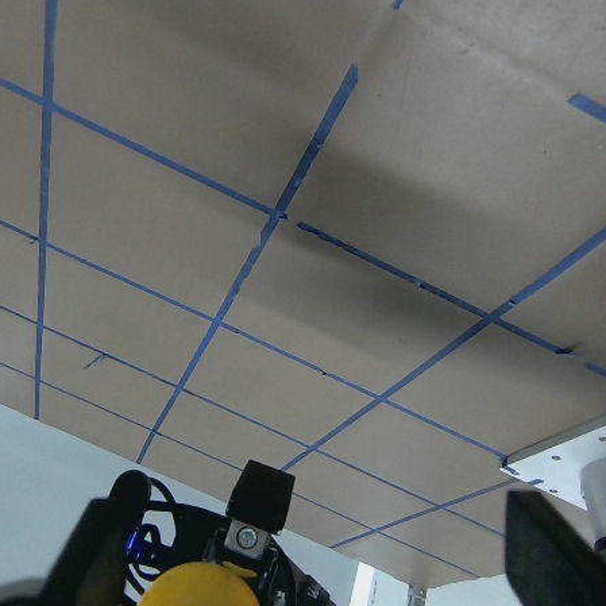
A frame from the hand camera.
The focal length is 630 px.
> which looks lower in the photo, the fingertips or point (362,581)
point (362,581)
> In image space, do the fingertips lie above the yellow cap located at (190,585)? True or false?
true
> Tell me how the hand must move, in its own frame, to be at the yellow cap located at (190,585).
3.4cm to the left, then 3.5cm down, then 2.2cm forward
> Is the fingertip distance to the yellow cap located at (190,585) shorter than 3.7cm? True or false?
false
